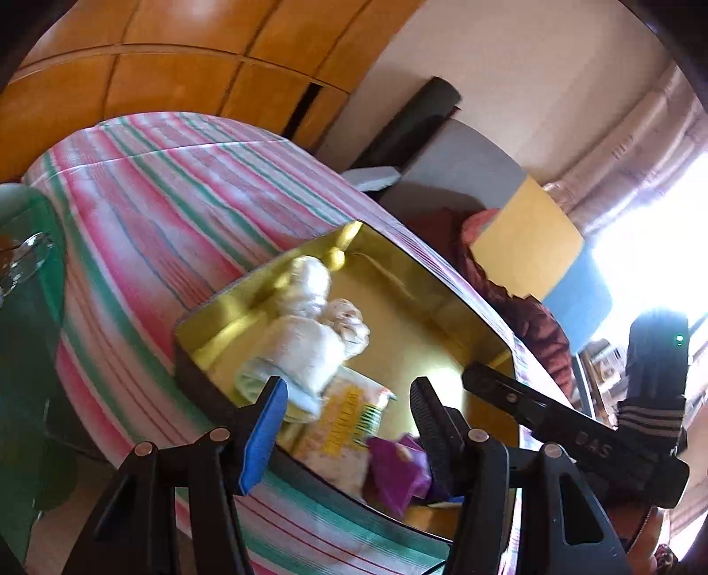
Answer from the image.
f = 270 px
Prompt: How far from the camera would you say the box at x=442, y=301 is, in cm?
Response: 33.6 centimetres

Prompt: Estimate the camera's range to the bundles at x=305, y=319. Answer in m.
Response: 0.186 metres

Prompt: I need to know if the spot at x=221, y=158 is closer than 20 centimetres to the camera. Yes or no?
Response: no

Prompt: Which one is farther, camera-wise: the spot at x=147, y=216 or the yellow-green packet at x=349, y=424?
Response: the spot at x=147, y=216

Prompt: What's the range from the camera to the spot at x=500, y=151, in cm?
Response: 81.8 centimetres

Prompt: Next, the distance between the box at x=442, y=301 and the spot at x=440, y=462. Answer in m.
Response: 0.285 metres

